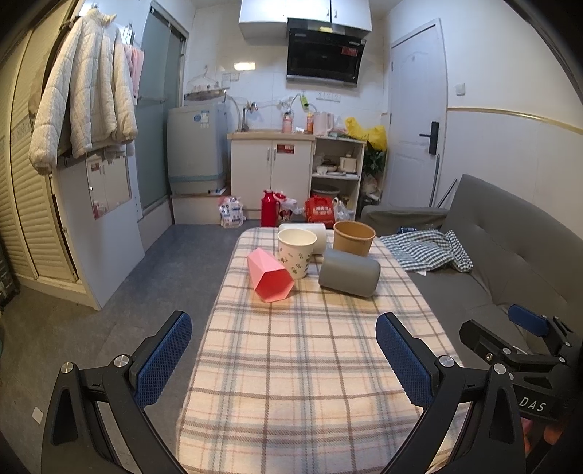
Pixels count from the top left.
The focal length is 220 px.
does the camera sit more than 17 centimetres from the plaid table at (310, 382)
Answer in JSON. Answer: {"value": true}
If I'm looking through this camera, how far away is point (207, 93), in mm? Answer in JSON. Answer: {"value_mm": 1754}
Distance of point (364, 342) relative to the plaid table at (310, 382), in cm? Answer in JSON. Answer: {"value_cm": 10.9}
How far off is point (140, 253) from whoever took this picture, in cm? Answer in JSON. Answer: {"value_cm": 136.3}
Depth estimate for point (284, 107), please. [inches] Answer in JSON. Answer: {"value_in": 76.7}
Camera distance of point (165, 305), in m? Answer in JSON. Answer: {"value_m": 1.027}
